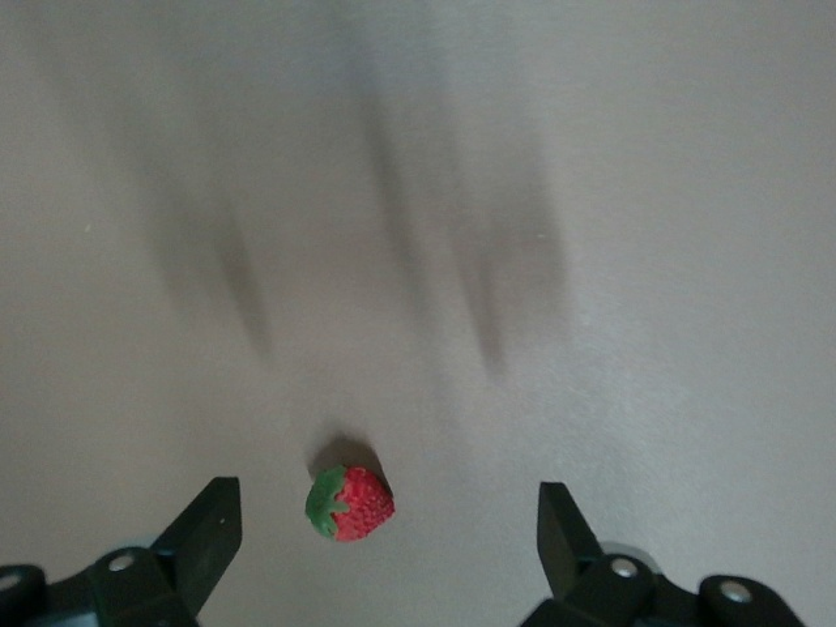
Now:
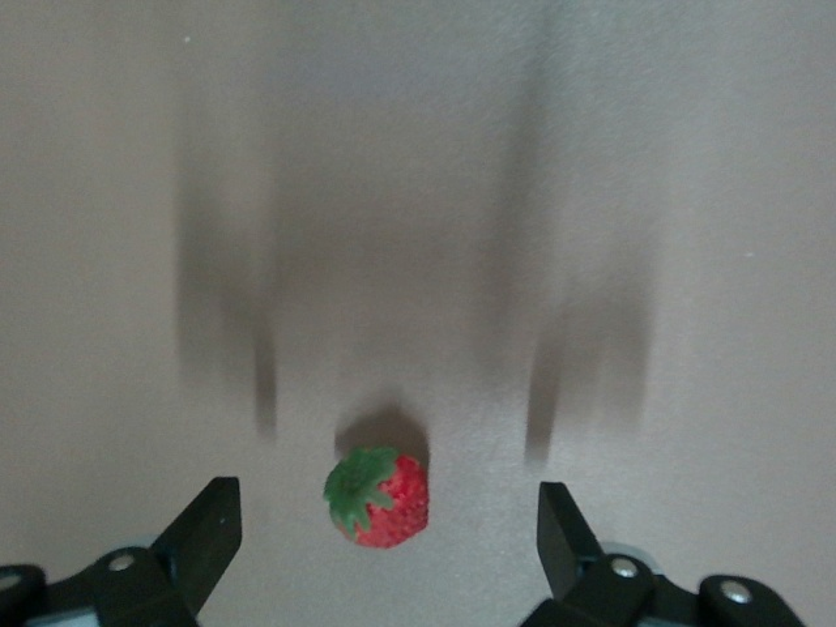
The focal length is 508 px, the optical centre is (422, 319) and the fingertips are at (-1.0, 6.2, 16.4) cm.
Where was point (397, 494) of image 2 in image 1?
[351, 498]
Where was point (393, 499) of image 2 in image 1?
[348, 503]
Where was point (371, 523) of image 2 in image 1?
[338, 525]
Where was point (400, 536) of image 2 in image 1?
[366, 527]
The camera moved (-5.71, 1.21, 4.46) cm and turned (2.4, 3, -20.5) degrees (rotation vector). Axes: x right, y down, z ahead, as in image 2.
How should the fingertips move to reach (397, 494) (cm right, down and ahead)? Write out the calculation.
Match in image 1: (351, 498)
Lens distortion: small
With the camera's turn undone = (351, 498) rotated by (-2.4, -3, 20.5) degrees = (259, 482)
Disparity in x = 259 − 397 = -138 px
Pixels from centre = 259 − 422 = -163 px
Depth = (focal length × move right − pixels from centre × move ahead) / disparity = (508 × (-5.71) − (-163) × 4.46) / (-138) = (-2900.68 − (-726.98)) / (-138) = -2173.7 / (-138) = 15.8 cm
Right of the camera = (x − centre x) × depth / focal length = (397 − 422) × 15.8 / 508 = -0.8 cm
Down from the camera = (y − centre y) × depth / focal length = (494 − 319) × 15.8 / 508 = 5.4 cm
Offset = (right, down, depth) − fingertips = (-0.8, 5.4, 15.8) − (-1.0, 6.2, 16.4) = (0.2, -0.8, -0.6) cm
Between the fingers? yes
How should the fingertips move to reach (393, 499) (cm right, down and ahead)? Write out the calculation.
Match in image 1: (348, 503)
Lens distortion: small
With the camera's turn undone = (348, 503) rotated by (-2.4, -3, 20.5) degrees = (254, 486)
Disparity in x = 254 − 393 = -139 px
Pixels from centre = 254 − 422 = -168 px
Depth = (focal length × move right − pixels from centre × move ahead) / disparity = (508 × (-5.71) − (-168) × 4.46) / (-139) = (-2900.68 − (-749.28)) / (-139) = -2151.4 / (-139) = 15.5 cm
Right of the camera = (x − centre x) × depth / focal length = (393 − 422) × 15.5 / 508 = -0.9 cm
Down from the camera = (y − centre y) × depth / focal length = (499 − 319) × 15.5 / 508 = 5.5 cm
Offset = (right, down, depth) − fingertips = (-0.9, 5.5, 15.5) − (-1.0, 6.2, 16.4) = (0.1, -0.7, -0.9) cm
Between the fingers? yes
